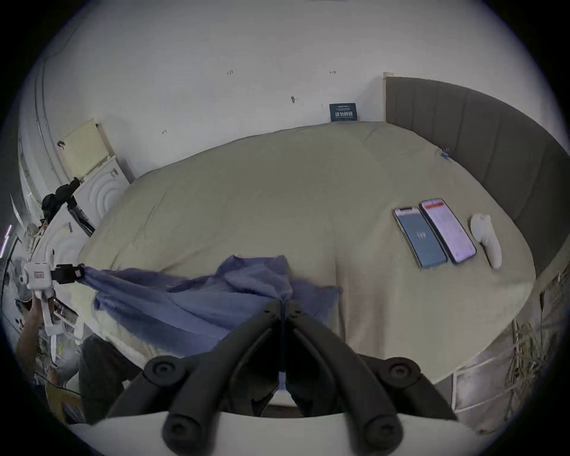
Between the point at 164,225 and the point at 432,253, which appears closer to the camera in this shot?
the point at 432,253

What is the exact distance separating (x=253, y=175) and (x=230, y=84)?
0.788 meters

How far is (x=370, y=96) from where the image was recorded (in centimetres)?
77.4

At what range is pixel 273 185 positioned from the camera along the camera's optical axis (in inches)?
18.00

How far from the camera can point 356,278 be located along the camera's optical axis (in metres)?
0.242

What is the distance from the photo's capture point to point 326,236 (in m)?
0.307

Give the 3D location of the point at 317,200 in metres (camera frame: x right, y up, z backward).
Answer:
(0.074, 0.064, -0.378)

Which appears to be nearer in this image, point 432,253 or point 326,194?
point 432,253

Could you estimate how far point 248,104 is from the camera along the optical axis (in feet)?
2.831

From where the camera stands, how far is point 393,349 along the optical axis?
157 mm

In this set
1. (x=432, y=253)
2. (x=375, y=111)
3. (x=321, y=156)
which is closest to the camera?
(x=432, y=253)

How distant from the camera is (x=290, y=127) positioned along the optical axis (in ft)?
3.219

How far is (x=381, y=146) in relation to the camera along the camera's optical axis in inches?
20.18

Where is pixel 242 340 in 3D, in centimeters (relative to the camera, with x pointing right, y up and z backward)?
(-1.9, -5.1, -6.4)

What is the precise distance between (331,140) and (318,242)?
0.538 metres

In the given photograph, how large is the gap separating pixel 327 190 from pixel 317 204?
2.23 inches

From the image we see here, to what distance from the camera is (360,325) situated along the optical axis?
0.634ft

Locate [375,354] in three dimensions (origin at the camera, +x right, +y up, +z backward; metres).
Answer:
(0.120, -0.165, -0.160)

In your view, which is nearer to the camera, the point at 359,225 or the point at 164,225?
the point at 359,225

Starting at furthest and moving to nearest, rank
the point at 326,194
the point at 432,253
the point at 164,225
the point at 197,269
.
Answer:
the point at 164,225 → the point at 326,194 → the point at 197,269 → the point at 432,253

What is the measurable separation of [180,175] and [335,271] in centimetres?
86.2

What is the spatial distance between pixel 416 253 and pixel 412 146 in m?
0.478

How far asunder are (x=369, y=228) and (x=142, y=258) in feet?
1.892
